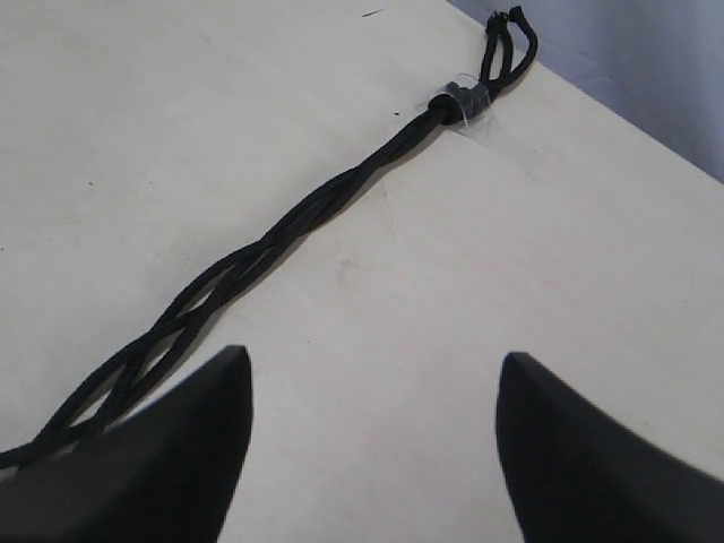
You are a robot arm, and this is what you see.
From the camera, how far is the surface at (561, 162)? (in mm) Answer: 408 mm
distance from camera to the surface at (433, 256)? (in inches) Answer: 13.4 in
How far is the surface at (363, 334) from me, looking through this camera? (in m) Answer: 0.303 m
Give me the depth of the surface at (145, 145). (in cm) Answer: 34.2 cm
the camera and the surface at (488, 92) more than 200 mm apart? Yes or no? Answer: Yes
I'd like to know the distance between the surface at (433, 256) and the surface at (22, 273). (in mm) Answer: 223 mm
